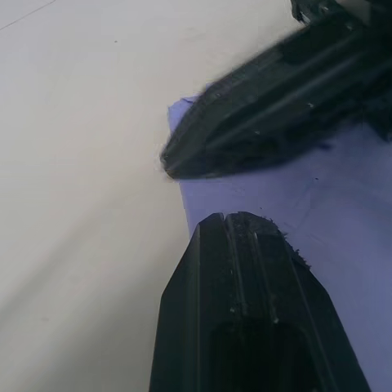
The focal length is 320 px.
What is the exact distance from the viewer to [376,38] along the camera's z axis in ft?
0.27

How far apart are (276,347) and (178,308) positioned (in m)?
0.02

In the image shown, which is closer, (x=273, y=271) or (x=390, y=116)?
(x=273, y=271)

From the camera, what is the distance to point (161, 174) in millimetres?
121

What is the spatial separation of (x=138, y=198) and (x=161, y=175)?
0.040 ft

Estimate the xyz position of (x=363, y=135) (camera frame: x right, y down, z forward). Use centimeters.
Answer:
(5.9, -2.1, 11.0)

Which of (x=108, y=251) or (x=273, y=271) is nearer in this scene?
(x=273, y=271)

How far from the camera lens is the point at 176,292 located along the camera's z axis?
6.5 centimetres

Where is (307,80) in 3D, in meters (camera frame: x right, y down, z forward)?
(0.031, -0.032, 0.087)

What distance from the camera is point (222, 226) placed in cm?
7.7

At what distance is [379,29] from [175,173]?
71 millimetres

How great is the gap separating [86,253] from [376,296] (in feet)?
0.29

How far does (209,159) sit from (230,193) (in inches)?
0.60

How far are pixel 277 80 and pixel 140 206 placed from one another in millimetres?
61

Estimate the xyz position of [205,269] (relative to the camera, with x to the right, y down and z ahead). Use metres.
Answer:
(0.002, 0.015, 0.064)

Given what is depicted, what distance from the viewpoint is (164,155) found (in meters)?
0.11

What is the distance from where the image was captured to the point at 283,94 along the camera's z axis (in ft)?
0.29

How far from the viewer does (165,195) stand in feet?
0.38

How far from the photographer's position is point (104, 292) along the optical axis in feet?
0.32

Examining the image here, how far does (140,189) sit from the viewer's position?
0.388ft
